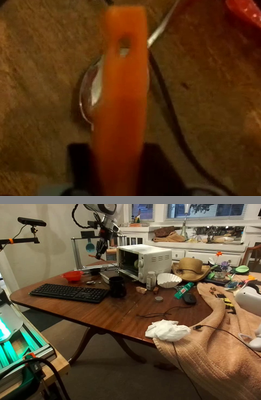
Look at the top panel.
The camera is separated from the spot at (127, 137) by 15.5cm.
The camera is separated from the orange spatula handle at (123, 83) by 15.1cm.
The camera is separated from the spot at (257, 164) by 37.7cm.
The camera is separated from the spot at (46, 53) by 34.2cm.
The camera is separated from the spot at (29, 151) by 32.8cm.
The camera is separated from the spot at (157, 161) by 15.6cm.
